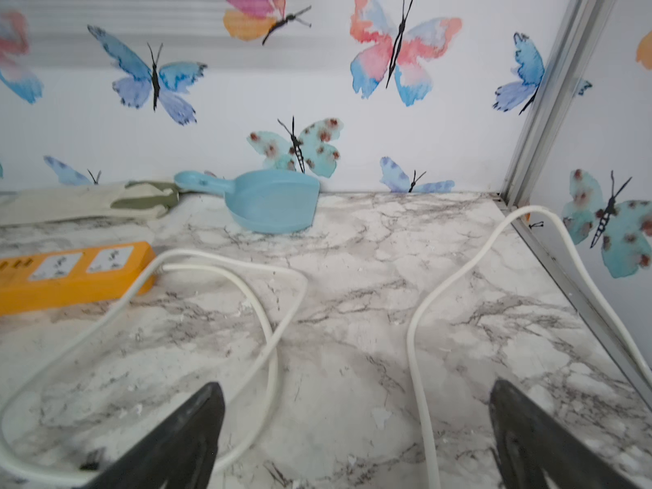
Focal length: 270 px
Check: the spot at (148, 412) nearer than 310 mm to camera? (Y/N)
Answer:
Y
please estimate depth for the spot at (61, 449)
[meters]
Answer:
Roughly 0.212 m from the viewpoint.
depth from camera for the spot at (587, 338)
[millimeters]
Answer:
I'd estimate 244 mm.
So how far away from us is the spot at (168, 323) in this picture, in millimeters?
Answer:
The camera is 285 mm from the spot at (168, 323).
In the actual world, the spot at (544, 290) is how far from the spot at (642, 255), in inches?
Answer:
They're about 4.5 in apart.
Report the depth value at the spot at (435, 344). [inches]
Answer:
Around 9.8 in.
